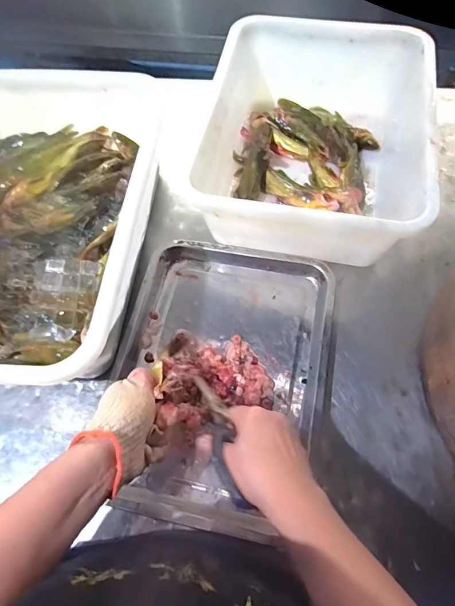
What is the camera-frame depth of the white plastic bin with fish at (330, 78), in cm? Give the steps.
Edges: (313, 20), (314, 259)
Actual size across the view ≈ 35.0 cm
Apparent size = √((314 − 313)² + (259 − 20)²) = 239 px
Focal length ≈ 380 px
Distance = focal length × actual size / apparent size = 380 × 35.0 / 239 = 55.6 cm
